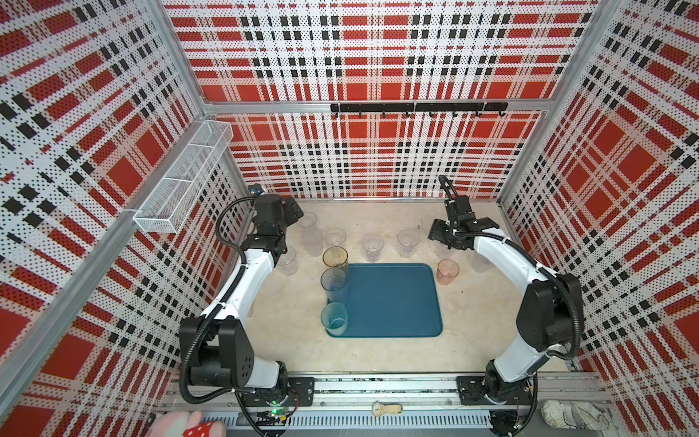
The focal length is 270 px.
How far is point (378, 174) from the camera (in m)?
1.194
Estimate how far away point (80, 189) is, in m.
0.532
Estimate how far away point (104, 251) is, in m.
0.553
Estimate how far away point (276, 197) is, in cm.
65.3
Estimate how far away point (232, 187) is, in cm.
113.5
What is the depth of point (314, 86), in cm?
87.6
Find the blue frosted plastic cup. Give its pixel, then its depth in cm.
(334, 279), 89.3 cm
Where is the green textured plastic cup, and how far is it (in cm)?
(334, 317), 87.1 cm
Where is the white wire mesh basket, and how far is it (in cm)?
(166, 209), 69.4 cm
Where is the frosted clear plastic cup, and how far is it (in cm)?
(312, 237), 99.2 cm
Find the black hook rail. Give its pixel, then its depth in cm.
(383, 108), 89.7 cm
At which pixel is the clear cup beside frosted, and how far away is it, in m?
(335, 236), 1.065 m
